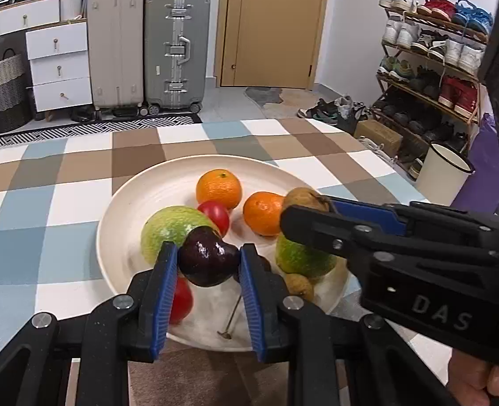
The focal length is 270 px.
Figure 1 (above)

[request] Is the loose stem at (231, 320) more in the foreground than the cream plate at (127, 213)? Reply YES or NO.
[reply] YES.
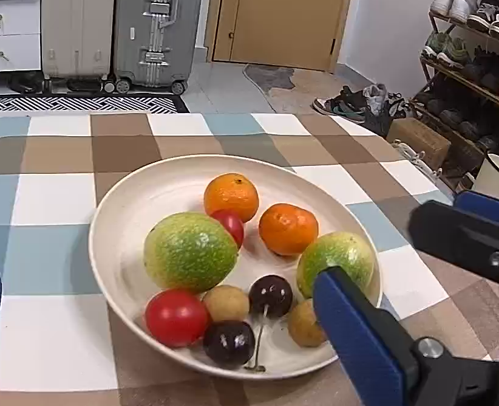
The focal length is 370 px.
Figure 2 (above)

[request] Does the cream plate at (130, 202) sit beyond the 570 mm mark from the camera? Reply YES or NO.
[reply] NO.
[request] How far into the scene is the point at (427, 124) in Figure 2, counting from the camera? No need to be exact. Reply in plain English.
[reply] Roughly 1556 mm.
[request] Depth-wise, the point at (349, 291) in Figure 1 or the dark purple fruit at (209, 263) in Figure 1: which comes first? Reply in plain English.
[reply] the dark purple fruit at (209, 263) in Figure 1
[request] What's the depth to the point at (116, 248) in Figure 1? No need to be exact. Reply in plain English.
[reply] Roughly 182 mm.
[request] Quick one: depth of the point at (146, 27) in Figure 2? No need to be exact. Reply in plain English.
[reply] Around 1320 mm.
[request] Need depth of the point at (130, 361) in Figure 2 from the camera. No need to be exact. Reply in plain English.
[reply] Roughly 182 mm from the viewpoint.
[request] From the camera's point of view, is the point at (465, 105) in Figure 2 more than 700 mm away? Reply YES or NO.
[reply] YES.
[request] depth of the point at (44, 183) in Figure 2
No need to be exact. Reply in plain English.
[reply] About 270 mm.
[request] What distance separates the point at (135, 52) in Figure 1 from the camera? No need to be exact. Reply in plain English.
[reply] It's 1166 mm away.
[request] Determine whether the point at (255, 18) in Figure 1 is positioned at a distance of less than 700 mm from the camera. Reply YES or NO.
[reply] NO.
